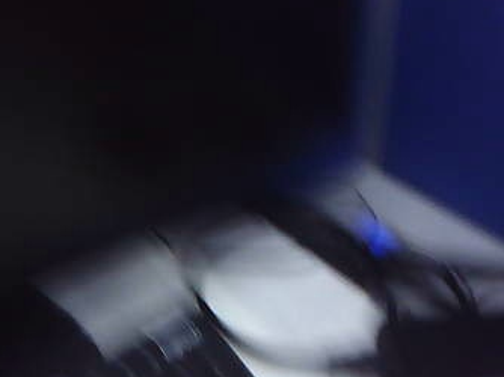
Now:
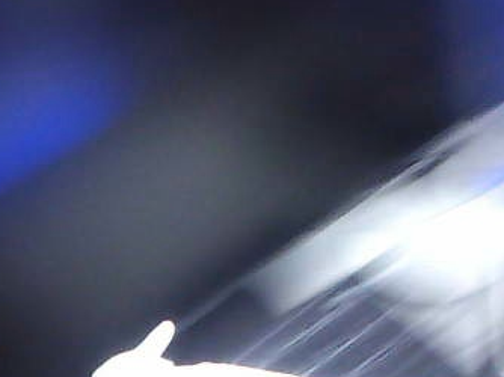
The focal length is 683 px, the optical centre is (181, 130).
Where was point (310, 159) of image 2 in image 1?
[83, 161]
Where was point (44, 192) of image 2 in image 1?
out of view
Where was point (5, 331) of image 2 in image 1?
out of view
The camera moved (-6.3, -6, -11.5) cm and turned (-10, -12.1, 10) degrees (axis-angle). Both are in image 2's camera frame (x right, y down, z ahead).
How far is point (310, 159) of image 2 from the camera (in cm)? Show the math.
Same point in image 1: (83, 161)
Lens distortion: small
With the camera's turn undone = (83, 161) rotated by (10, 12.1, -10) degrees = (224, 46)
Shift in y = 46 − 159 = -113 px
Pixels from centre = 46 − 130 = -84 px
Depth = (focal length × move down − pixels from centre × move ahead) ÷ shift = (683 × (-6) − (-84) × (-11.5)) ÷ (-113) = (-4098 − 966) ÷ (-113) = -5064 ÷ (-113) = 44.8 cm
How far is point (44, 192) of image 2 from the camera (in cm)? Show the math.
Same point in image 1: out of view, so can't triangulate
Depth ≈ 35.6 cm
